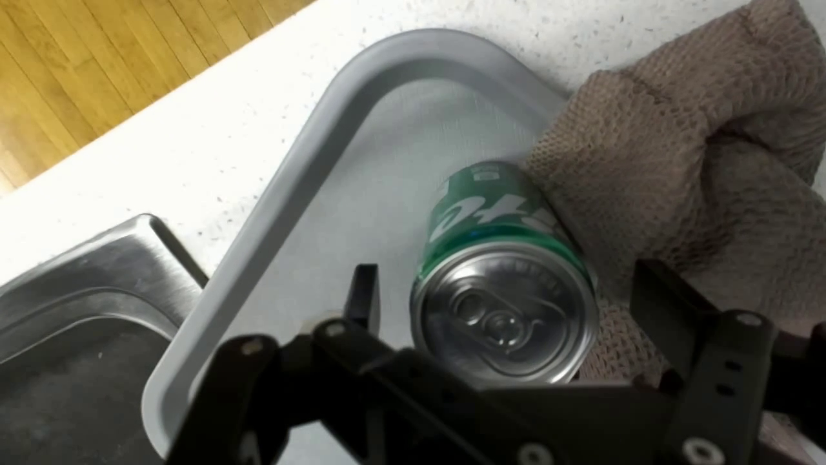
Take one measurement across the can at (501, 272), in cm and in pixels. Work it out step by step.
Physical size ≈ 4.8 cm
Edge pixels: (417, 272), (588, 272)
Apparent size = 588 - 417 = 171 px
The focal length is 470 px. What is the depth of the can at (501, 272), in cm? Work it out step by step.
Distance from the camera = focal length * physical size / apparent size = 470 * 4.8 / 171 = 13.2 cm
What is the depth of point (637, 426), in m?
0.083
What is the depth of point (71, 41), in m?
1.040
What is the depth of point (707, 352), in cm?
9.4
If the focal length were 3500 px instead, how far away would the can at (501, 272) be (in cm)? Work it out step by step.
Distance from the camera = focal length * physical size / apparent size = 3500 * 4.8 / 171 = 98.2 cm
